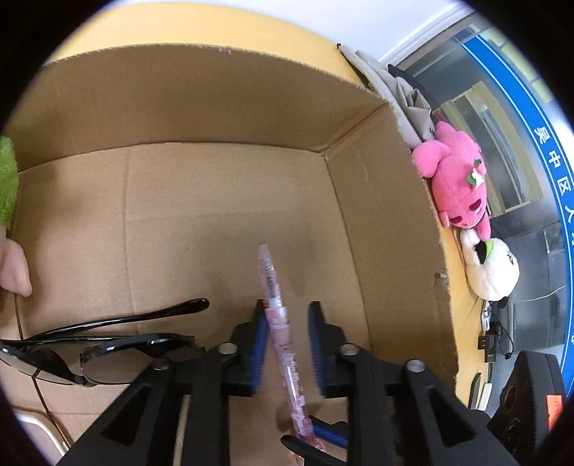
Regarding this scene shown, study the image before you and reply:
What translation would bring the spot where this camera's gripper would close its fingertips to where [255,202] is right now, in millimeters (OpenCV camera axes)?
(-21, -63, 12)

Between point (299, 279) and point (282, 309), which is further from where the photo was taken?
point (299, 279)

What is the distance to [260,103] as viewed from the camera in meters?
0.11

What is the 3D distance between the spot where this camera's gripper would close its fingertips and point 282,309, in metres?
0.03

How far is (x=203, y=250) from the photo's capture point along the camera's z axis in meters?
0.12

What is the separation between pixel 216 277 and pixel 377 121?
159 mm

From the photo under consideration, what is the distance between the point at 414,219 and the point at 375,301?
7.2 centimetres

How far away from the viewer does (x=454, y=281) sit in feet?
0.97

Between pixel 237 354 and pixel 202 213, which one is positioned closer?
pixel 237 354

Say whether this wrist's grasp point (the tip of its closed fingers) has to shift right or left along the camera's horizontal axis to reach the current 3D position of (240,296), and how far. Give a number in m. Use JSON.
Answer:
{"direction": "left", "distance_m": 0.027}

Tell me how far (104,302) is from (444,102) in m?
0.82

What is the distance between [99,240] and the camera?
0.09m

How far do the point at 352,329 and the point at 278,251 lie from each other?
0.09 m

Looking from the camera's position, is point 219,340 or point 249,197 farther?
point 249,197

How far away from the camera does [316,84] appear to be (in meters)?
0.10

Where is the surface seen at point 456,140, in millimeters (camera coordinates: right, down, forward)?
(338, -211, 308)

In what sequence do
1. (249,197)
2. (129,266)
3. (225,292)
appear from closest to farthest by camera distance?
1. (129,266)
2. (225,292)
3. (249,197)

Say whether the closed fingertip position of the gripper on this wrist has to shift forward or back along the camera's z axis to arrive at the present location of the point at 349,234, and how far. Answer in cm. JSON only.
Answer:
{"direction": "forward", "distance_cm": 5.0}

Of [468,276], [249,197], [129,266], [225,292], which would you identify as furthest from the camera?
[468,276]

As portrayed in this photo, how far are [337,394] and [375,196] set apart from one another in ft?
0.46

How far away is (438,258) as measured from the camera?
0.12 m

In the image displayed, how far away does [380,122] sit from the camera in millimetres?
139

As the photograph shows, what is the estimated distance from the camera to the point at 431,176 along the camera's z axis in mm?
315

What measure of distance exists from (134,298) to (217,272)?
0.05 m

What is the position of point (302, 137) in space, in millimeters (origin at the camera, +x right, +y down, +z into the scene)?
(12, -86, 159)

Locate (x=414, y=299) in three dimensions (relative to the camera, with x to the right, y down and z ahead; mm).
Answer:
(90, 38, 135)

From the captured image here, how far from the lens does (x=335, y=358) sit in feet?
0.25
